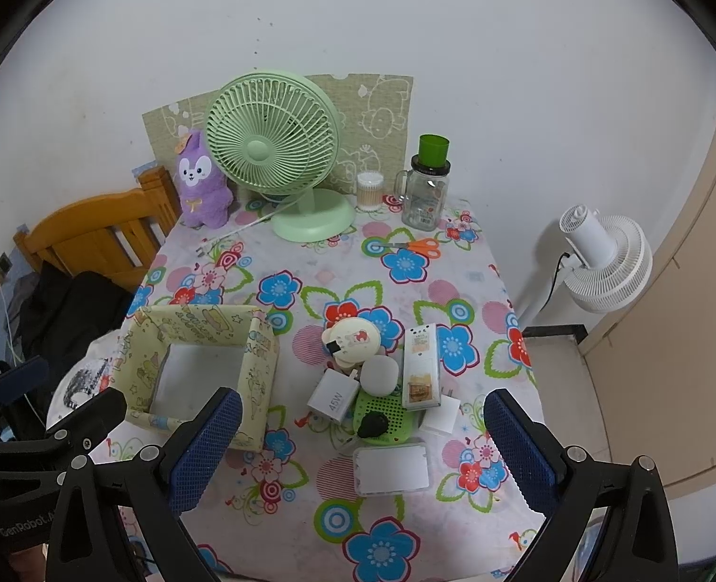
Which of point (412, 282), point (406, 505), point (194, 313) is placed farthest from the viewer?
point (412, 282)

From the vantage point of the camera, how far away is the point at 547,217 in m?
0.690

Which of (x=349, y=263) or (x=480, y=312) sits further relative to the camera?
(x=349, y=263)

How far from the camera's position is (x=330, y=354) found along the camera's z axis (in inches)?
15.52

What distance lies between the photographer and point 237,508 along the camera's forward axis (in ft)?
0.832

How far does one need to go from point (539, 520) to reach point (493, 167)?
2.285 ft

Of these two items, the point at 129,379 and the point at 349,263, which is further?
the point at 349,263

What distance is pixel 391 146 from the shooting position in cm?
57.2

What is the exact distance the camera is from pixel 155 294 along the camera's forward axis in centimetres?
46.9

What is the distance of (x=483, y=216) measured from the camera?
27.83 inches

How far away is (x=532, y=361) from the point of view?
1.156 m

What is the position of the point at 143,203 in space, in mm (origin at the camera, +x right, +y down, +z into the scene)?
(-547, -233, 573)

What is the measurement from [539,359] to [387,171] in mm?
1125

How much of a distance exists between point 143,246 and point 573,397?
1.799 m

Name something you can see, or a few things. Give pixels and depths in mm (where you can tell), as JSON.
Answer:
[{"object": "clear flat plastic case", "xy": [392, 470]}, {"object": "empty yellow cartoon-print box", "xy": [202, 363], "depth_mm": 373}, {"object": "floral-clothed table", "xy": [318, 528], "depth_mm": 246}]

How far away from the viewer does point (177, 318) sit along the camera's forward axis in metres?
0.337

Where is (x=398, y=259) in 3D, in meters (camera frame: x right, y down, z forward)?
(0.073, -0.057, 0.515)

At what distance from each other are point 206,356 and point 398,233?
0.409 meters
